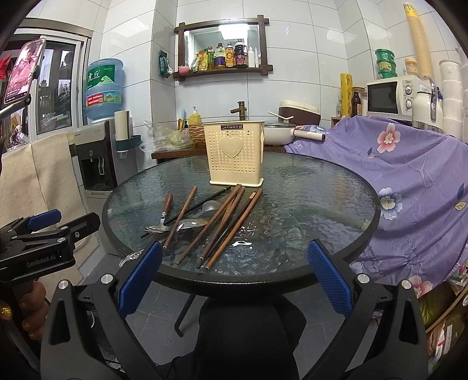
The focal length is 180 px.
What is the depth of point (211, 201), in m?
0.347
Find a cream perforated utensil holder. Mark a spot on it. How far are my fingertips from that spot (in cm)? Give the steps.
Where the fingertips would meet: pixel (235, 238), depth ~ 12.9 cm
Cream perforated utensil holder: pixel (234, 144), depth ~ 40.7 cm
Ahead = object depth - fingertip depth = 40.7 - 12.9 = 27.8 cm
Right of the fingertips ~ 0.1 cm
Down from the fingertips ~ -13.8 cm
Total distance = sqrt(ahead**2 + right**2 + down**2) = sqrt(27.8**2 + 0.1**2 + (-13.8)**2) = 31.0 cm
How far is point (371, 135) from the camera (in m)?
0.729
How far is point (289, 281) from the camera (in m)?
0.175
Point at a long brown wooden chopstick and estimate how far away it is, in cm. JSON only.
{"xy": [234, 191], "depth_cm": 38.8}
